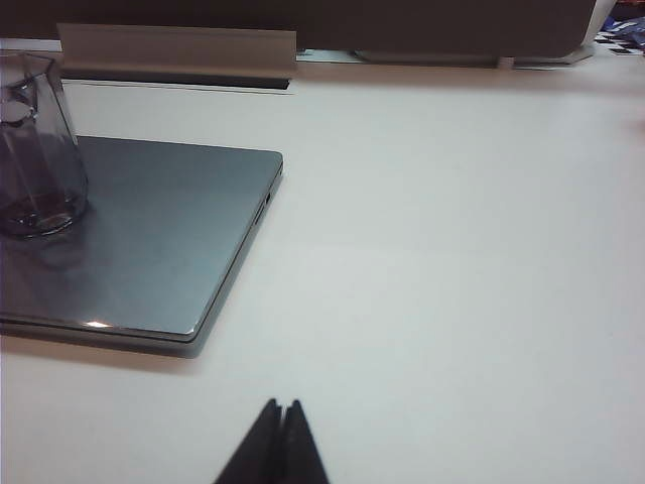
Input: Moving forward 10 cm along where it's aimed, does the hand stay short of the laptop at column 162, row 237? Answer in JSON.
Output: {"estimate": true}
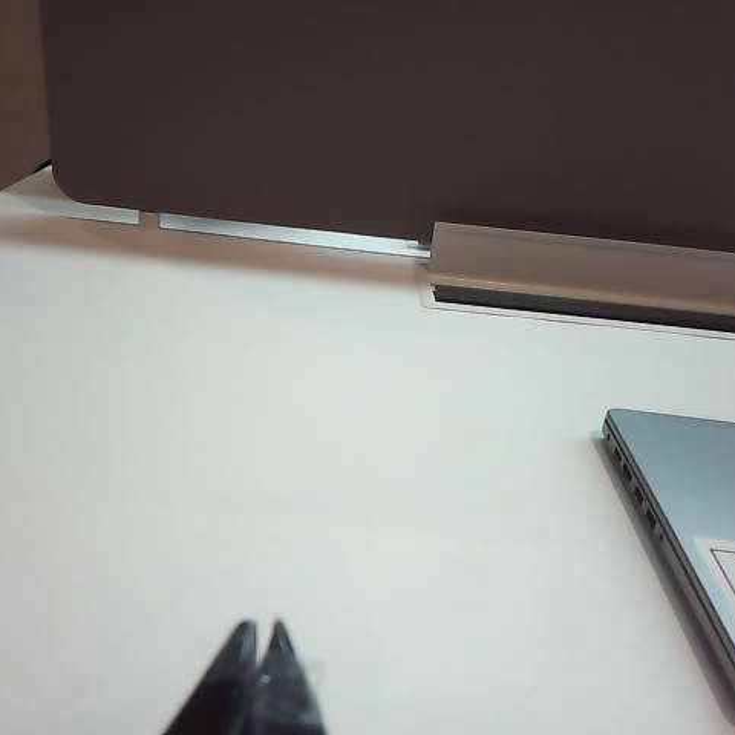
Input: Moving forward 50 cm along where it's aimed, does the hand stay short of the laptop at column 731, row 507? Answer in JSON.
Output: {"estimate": false}
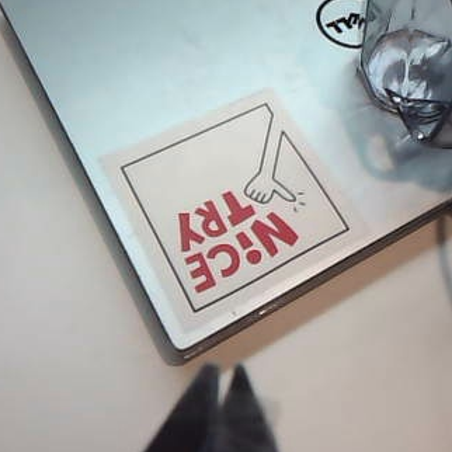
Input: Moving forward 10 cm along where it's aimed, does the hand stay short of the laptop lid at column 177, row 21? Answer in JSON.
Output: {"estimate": true}
